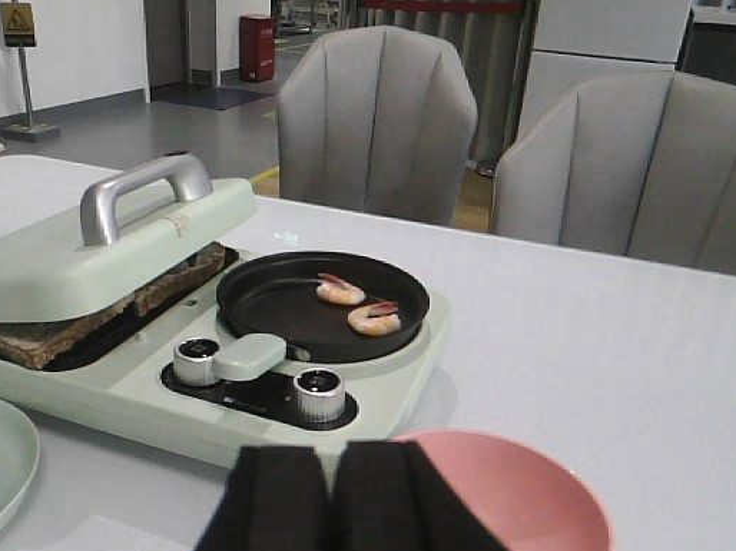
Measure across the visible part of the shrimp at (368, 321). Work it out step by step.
Physical size ≈ 3.7 cm
Opposite edges: (349, 326), (396, 315)
Size in the image = √((396 − 349)² + (326 − 315)²) = 48 px
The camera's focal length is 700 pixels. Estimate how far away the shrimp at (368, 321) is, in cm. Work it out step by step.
Distance = focal length × physical size / size in the image = 700 × 3.7 / 48 = 54.0 cm
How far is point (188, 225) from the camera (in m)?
0.53
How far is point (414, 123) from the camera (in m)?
1.76
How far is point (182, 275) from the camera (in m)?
0.58
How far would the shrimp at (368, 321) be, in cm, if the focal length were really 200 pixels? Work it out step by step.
Distance = focal length × physical size / size in the image = 200 × 3.7 / 48 = 15.4 cm
